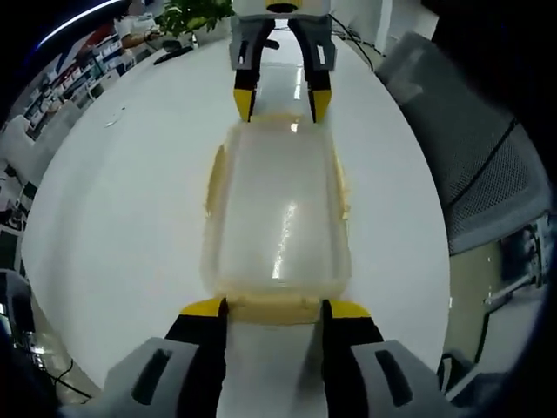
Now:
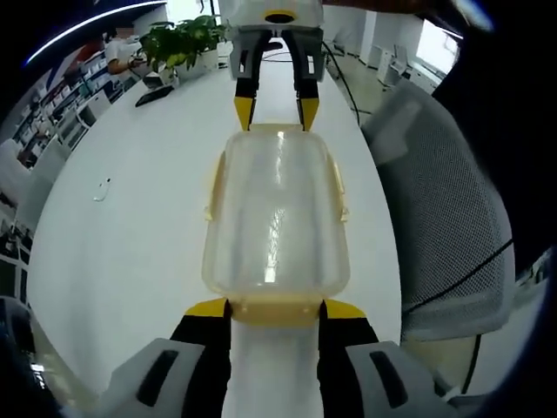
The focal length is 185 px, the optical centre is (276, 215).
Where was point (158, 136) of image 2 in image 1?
[179, 73]
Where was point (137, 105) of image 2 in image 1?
[155, 63]
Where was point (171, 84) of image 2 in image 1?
[189, 45]
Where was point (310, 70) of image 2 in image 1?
moved
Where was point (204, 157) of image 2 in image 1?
[225, 76]
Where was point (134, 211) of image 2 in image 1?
[147, 119]
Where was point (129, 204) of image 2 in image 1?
[142, 117]
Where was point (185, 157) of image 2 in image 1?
[207, 78]
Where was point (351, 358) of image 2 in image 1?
on the gripper
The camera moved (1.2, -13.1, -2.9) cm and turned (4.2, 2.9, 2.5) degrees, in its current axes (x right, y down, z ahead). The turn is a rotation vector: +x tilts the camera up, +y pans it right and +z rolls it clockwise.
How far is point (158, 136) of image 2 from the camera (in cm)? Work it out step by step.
Same point in image 1: (179, 73)
Lens distortion: too large to triangulate
Depth ~ 35.5 cm
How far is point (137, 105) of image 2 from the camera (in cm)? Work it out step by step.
Same point in image 1: (155, 63)
Lens distortion: too large to triangulate
Depth ~ 48.0 cm
